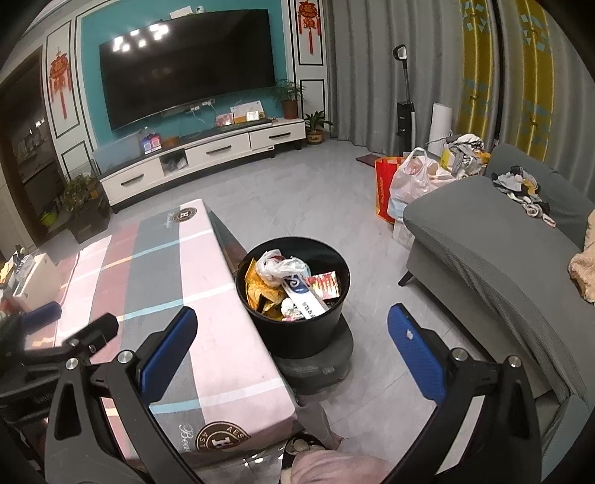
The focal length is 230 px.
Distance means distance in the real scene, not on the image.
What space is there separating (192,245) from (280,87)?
213.9cm

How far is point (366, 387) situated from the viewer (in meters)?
0.594

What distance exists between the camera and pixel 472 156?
84.8cm

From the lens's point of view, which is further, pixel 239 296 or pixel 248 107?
pixel 248 107

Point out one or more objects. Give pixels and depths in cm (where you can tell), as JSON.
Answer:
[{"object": "low table", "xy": [208, 335], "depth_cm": 34.2}, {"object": "red packet", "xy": [327, 285], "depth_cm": 46.9}, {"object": "black round bin", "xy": [298, 331], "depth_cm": 36.1}, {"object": "white plastic bag", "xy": [279, 266], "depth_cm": 42.0}, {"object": "grey sofa", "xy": [502, 261]}, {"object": "white-and-blue box", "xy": [304, 298], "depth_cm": 44.3}]

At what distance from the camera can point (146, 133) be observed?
4.948 ft

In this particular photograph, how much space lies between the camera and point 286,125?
2.022 meters

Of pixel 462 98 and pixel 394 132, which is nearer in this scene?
pixel 462 98

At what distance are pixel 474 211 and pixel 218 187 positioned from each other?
5.582 ft

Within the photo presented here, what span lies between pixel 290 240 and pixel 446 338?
0.699 metres

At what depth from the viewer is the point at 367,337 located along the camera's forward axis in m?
0.734

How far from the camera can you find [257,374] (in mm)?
290

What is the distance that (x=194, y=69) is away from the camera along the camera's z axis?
1468mm

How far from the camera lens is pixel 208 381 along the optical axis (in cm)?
27.8

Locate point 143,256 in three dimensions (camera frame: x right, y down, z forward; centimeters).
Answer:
(-39.9, 3.8, 50.6)

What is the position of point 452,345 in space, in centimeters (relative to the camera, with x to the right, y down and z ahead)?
(58.3, 38.3, 63.6)

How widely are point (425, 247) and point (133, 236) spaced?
3.097ft
